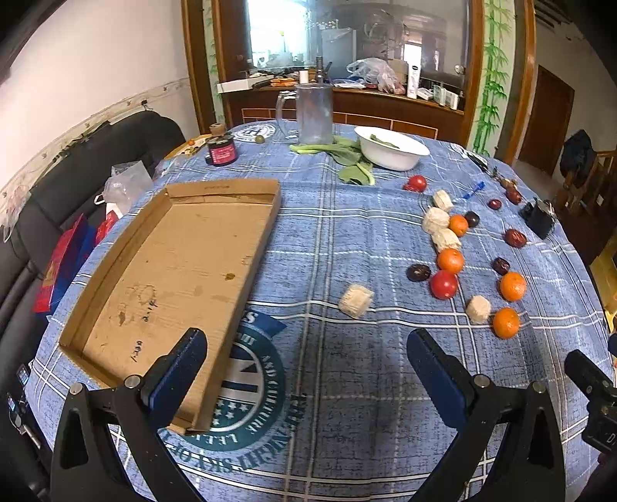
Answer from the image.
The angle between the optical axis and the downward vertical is 44 degrees.
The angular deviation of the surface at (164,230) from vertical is 89 degrees.
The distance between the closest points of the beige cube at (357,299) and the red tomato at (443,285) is 68 mm.
